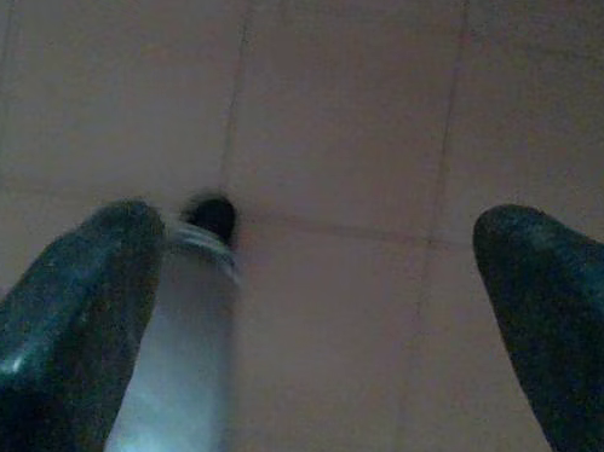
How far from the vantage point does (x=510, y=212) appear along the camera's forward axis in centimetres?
9.2

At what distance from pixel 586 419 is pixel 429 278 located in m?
0.64

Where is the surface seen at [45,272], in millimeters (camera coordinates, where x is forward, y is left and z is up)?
(67, 36, -6)

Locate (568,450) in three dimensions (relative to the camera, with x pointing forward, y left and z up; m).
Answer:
(0.073, -0.039, -0.033)

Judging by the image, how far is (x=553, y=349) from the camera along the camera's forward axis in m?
0.07

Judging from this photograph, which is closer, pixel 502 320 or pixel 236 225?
pixel 502 320

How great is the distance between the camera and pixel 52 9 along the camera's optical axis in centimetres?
62.6

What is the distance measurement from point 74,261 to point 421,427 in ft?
2.39

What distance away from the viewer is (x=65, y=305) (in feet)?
0.20

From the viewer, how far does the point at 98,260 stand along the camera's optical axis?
0.07 m

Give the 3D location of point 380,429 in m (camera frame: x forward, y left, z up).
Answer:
(0.705, -0.112, -0.289)

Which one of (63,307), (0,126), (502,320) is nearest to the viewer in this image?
(63,307)

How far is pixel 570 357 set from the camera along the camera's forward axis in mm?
71

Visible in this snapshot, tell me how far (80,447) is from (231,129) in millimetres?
614

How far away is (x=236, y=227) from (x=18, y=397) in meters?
0.61

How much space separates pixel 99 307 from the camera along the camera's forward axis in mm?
67

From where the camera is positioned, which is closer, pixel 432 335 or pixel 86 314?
pixel 86 314

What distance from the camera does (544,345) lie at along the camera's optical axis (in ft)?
0.25

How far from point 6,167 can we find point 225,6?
0.36 metres

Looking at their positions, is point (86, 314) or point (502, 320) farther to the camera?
point (502, 320)

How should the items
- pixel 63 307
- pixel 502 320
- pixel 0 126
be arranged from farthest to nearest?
pixel 0 126
pixel 502 320
pixel 63 307

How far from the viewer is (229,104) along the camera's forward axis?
2.145ft
